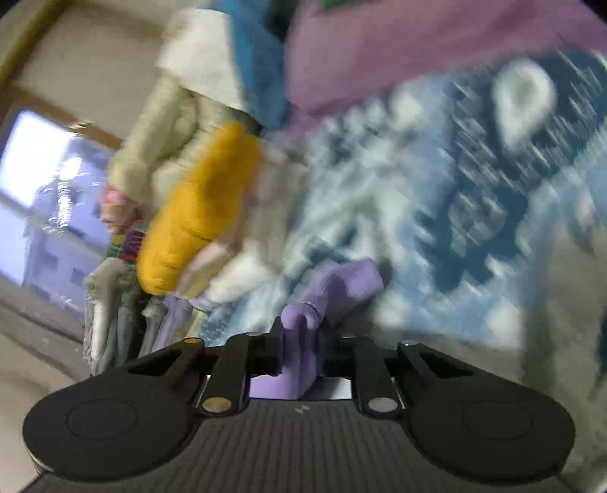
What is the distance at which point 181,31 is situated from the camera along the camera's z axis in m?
0.58

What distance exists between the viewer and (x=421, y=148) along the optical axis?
0.16m

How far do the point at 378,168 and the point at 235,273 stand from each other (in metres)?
0.17

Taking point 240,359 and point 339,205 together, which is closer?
point 240,359

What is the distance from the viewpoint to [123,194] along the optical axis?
627 millimetres

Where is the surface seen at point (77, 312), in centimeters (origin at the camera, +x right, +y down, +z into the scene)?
(-153.4, 38.7, 146.6)

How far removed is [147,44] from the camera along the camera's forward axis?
1242mm

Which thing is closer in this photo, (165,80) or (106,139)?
(165,80)

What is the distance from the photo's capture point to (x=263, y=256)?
256mm

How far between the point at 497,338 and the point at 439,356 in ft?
0.08

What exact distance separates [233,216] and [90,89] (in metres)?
1.91

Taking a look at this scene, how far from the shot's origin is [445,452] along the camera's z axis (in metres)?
0.04

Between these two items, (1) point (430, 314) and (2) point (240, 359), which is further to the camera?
(1) point (430, 314)

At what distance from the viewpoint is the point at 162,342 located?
16.33 inches

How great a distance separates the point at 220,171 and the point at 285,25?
0.37m

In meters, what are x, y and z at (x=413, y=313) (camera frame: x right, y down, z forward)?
(0.049, 0.025, 0.113)

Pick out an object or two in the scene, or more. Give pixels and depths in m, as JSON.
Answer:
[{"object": "bunched lilac sleeve", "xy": [341, 284], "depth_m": 0.136}, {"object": "bedspread", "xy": [474, 197], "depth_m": 0.109}, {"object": "yellow garment", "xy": [197, 212], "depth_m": 0.227}]

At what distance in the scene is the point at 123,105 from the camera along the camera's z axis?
1318mm
